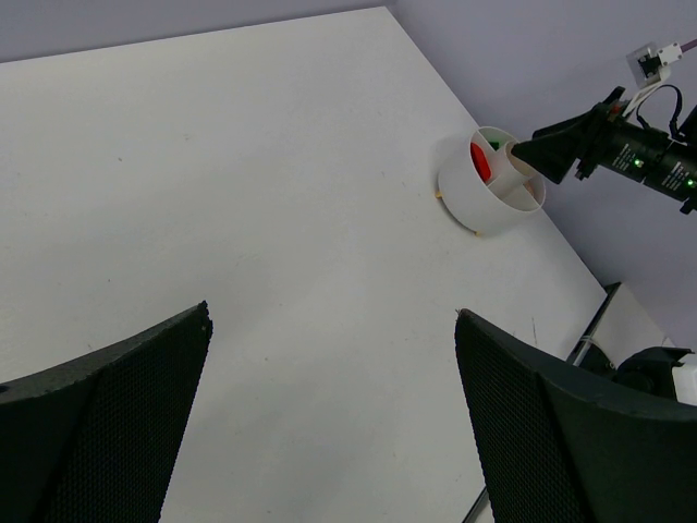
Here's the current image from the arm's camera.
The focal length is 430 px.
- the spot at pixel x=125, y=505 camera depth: 0.095 m
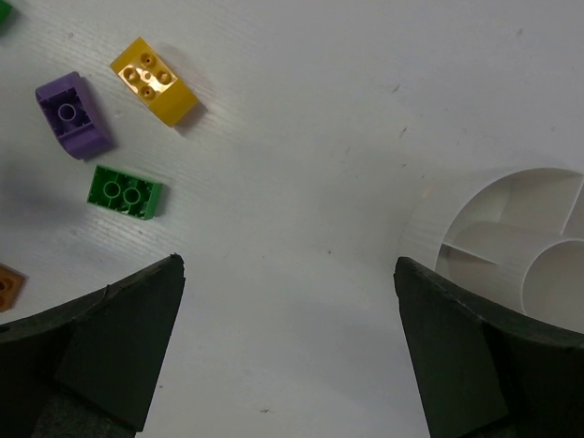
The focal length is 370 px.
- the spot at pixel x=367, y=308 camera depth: 0.326 m
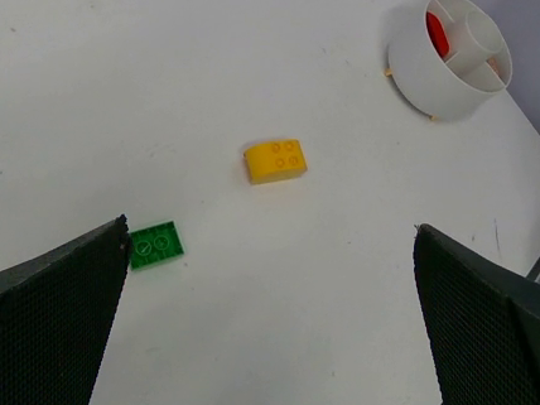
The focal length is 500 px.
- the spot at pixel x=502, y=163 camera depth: 0.704 m
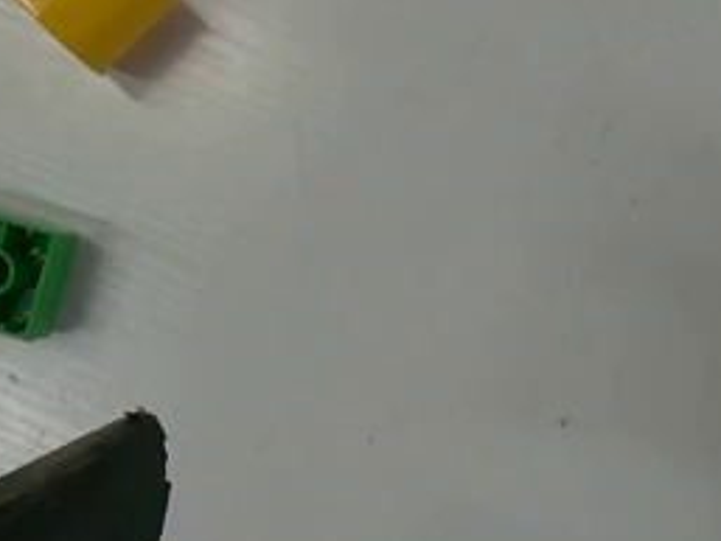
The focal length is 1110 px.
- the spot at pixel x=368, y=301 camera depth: 0.332 m
